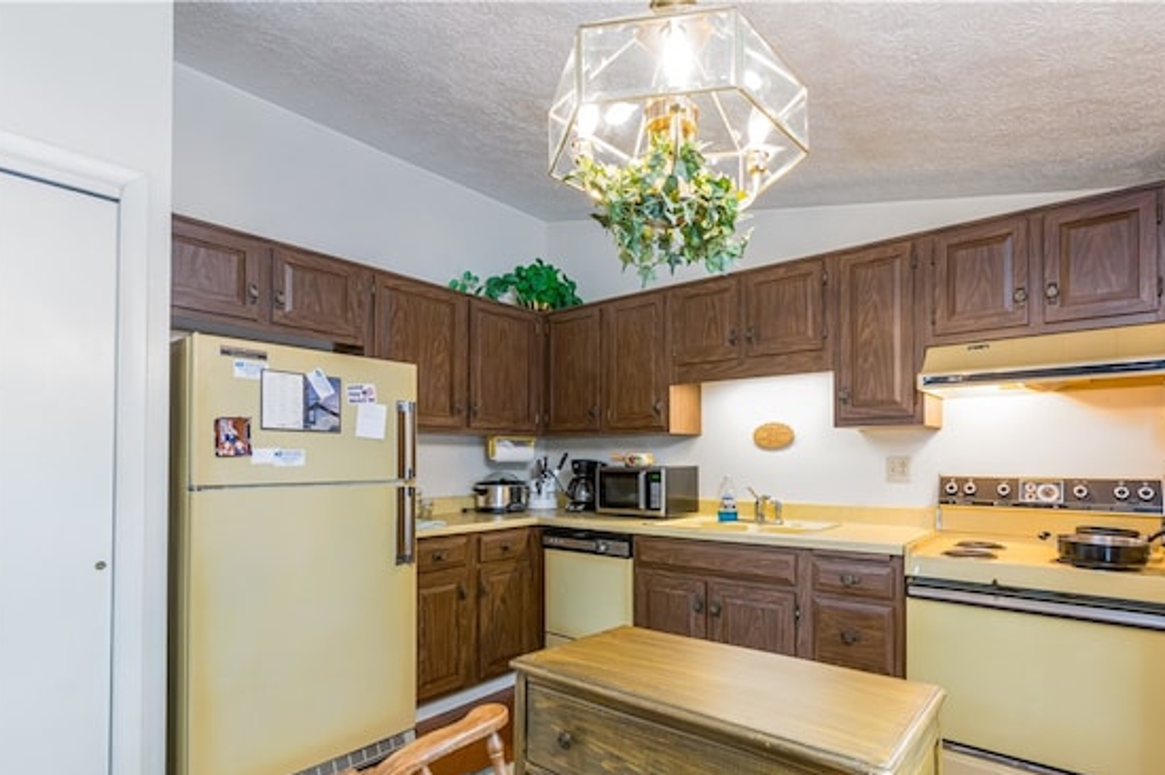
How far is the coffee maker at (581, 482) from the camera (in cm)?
405.5
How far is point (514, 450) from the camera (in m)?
4.10
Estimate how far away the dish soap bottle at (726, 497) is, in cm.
352.1
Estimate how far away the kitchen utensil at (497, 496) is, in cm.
396.7
